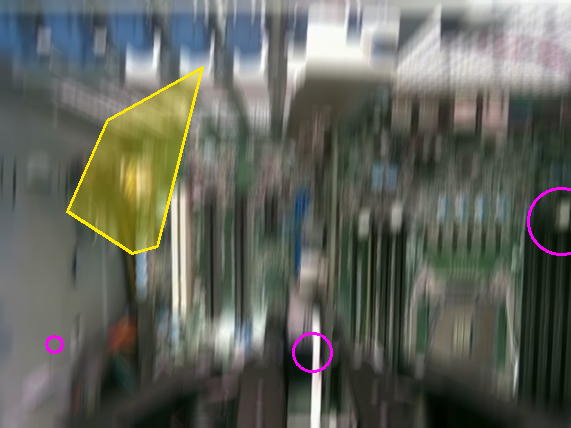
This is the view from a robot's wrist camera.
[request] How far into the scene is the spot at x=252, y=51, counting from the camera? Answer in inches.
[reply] 4.8 inches
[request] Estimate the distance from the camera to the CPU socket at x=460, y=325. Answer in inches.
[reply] 9.8 inches
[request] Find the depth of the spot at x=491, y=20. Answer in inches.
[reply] 4.0 inches
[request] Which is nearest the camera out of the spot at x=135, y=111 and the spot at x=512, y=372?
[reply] the spot at x=135, y=111
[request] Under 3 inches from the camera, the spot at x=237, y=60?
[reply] nope
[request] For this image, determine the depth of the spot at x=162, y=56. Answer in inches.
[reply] 5.1 inches
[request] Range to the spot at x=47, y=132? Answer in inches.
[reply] 6.4 inches
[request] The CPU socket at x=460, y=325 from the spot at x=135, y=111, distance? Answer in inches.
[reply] 10.0 inches
